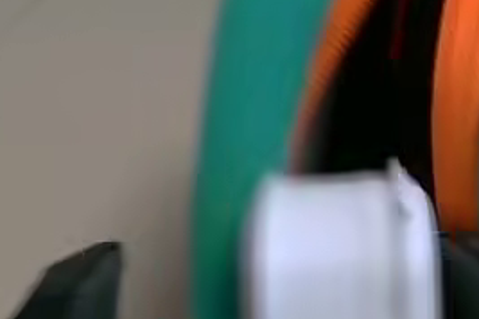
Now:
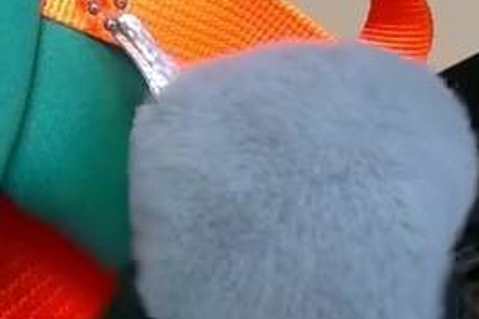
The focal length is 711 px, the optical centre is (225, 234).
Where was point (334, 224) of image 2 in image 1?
out of view
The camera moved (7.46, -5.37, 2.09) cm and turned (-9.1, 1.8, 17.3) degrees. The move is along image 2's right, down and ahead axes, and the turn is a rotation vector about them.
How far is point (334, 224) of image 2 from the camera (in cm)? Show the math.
Match in image 1: out of view, so can't triangulate
Depth by eye ≈ 8.8 cm
